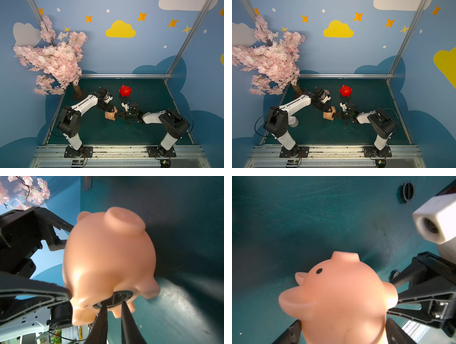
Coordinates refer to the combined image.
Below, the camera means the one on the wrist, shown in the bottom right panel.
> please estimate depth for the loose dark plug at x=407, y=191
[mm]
The camera is 198 millimetres from the loose dark plug at x=407, y=191.
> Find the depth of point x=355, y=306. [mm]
Approximately 77 millimetres.
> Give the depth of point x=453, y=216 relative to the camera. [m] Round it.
0.08 metres.
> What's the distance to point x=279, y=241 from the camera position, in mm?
Estimated at 125 millimetres.
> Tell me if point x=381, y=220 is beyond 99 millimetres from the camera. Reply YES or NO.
YES.
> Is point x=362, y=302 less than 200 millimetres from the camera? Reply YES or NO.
YES.
